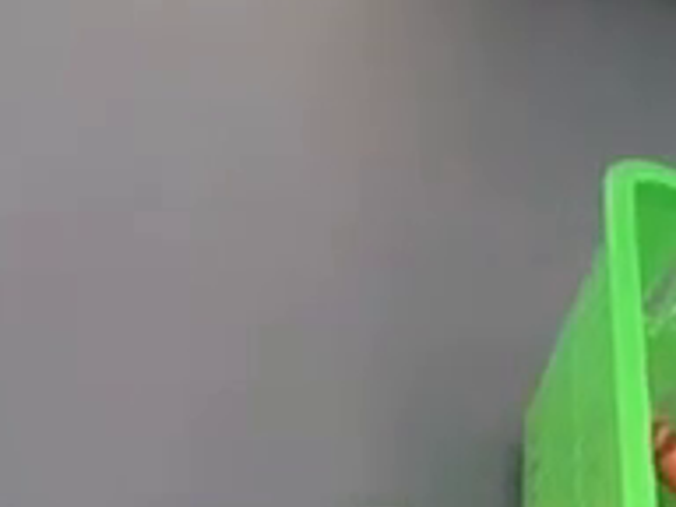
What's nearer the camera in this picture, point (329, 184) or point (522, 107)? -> Point (329, 184), it seems.
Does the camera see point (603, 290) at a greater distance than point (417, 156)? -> no
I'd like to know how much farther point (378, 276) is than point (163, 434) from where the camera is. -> Around 0.053 m deeper.
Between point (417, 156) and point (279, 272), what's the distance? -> Somewhere around 0.063 m.
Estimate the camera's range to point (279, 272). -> That's 0.259 m.
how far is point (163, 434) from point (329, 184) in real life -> I'd say 0.091 m.
